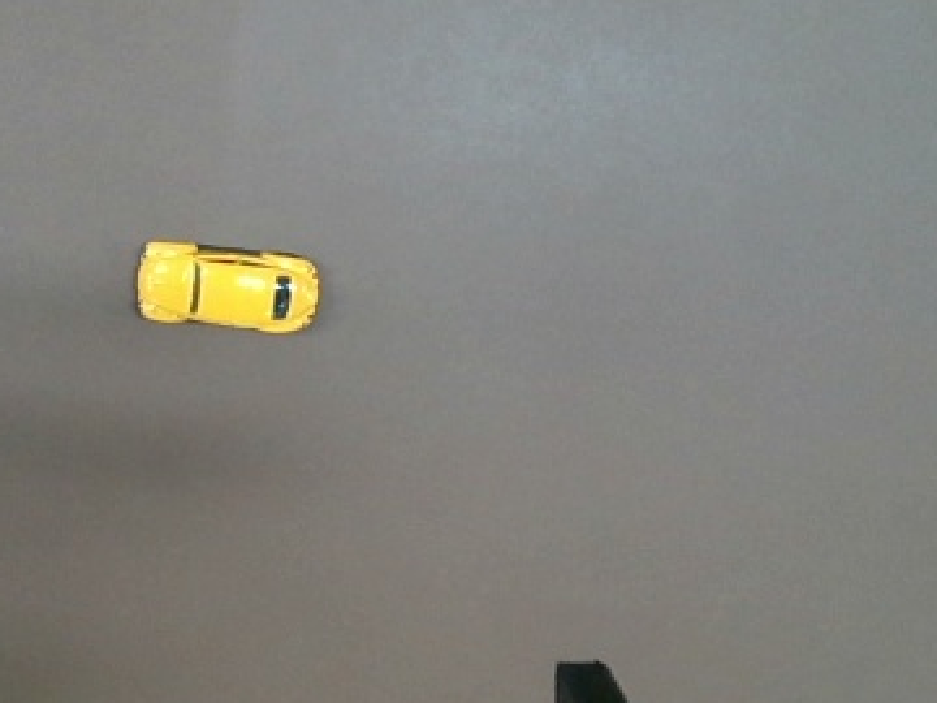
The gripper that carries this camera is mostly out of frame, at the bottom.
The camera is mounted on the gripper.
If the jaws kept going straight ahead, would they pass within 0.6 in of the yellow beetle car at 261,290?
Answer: nope
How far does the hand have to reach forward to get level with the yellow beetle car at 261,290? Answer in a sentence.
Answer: The along-axis distance from the fingertips to the yellow beetle car at 261,290 works out to 16.4 in.
